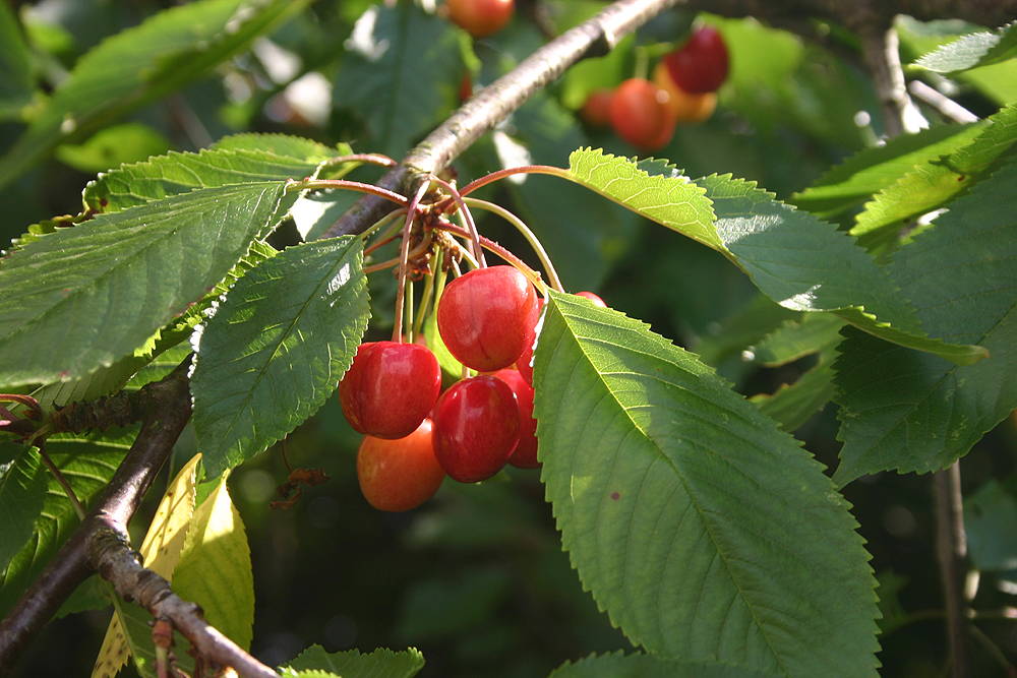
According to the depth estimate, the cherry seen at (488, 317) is 177 mm from the camera.
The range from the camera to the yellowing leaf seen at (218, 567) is 196 mm.
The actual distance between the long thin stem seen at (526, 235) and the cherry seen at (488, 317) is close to 29 mm.
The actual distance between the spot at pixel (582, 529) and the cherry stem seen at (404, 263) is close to 59 mm.
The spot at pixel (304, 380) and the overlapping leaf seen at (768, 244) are 89 mm apart.
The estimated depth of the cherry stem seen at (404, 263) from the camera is 186 mm.
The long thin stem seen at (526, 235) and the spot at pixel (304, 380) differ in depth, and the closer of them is the spot at pixel (304, 380).
